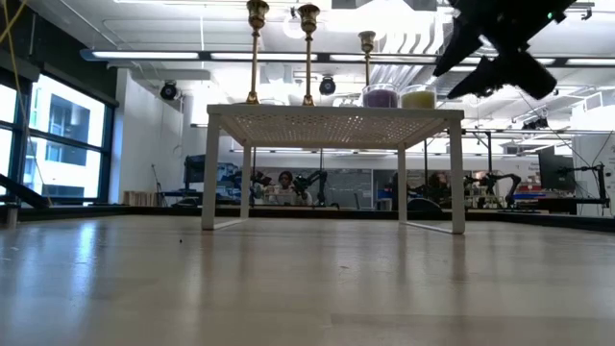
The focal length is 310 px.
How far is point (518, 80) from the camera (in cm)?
33.5
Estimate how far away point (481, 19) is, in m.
0.340
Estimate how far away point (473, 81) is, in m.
0.397
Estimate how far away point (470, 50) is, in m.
0.440
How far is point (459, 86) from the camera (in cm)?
41.4
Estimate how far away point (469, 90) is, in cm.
41.8
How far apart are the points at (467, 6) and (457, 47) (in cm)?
9.0
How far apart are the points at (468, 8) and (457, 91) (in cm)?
10.6
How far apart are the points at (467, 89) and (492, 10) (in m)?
0.112
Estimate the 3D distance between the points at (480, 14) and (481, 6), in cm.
0.9
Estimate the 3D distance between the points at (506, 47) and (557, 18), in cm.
5.7
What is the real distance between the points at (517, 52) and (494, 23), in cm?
4.5
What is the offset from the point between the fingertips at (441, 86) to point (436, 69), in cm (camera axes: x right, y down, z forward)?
-0.5, -2.5, 0.4
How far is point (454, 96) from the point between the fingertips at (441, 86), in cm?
2.9
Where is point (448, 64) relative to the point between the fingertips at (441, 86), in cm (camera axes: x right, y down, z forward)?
1.0, -3.0, 0.0
